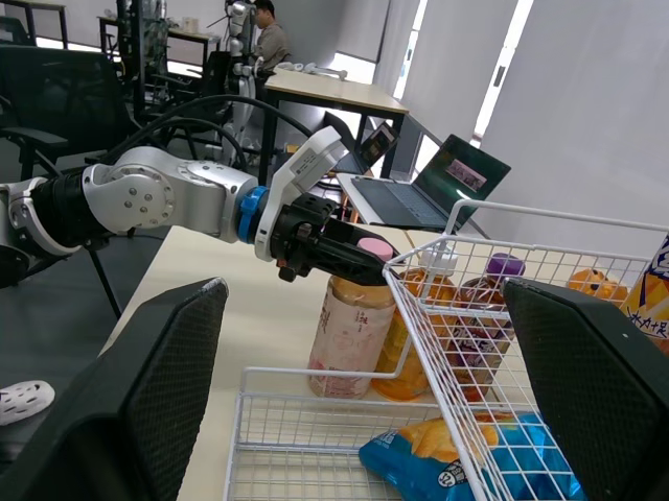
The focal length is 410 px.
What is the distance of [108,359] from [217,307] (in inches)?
1.34

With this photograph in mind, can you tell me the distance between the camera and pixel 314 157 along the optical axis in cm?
31.4

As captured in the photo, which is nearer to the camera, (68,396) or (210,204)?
(68,396)

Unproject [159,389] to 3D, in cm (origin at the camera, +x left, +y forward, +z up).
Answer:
(2.7, 6.3, -2.1)

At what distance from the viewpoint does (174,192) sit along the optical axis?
0.337m

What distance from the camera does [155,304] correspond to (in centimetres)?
7.5

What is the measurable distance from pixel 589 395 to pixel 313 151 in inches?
10.64

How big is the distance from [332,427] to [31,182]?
12.88 inches

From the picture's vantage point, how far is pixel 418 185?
1413 mm

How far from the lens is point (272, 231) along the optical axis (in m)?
0.331

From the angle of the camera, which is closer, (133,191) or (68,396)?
(68,396)

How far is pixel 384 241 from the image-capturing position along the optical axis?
35.0 cm

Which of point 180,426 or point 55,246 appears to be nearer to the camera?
point 180,426

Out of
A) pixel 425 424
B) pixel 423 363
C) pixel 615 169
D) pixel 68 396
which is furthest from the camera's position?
pixel 615 169

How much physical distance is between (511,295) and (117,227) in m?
0.333

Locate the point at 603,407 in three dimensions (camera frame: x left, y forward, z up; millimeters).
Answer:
(-44, 67, -25)

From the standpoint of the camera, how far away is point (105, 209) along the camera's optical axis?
1.086 feet

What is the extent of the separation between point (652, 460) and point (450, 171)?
132.2 centimetres

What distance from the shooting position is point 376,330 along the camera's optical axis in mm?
348

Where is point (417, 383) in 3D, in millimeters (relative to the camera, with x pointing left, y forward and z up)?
(-76, 382, -122)

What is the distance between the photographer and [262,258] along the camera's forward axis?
0.344 meters

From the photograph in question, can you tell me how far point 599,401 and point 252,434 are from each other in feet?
1.039

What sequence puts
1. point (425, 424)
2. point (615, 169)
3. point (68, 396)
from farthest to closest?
point (615, 169) > point (425, 424) > point (68, 396)
